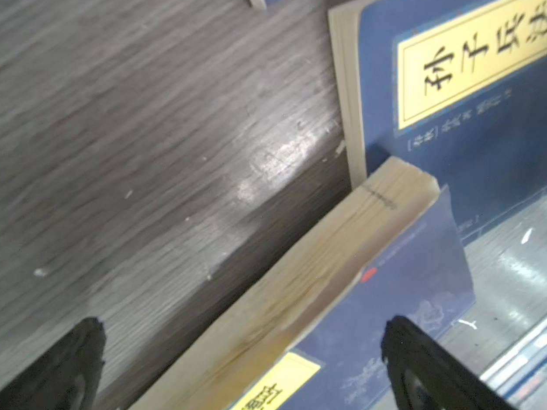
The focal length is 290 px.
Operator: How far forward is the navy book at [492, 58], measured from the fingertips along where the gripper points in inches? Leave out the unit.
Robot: 2.4
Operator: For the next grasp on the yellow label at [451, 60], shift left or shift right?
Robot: right
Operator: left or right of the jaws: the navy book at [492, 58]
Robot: right
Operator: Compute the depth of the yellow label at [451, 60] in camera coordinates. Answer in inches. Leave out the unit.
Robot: 4.3
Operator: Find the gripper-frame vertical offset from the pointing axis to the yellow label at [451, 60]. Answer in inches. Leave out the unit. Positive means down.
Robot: -2.8
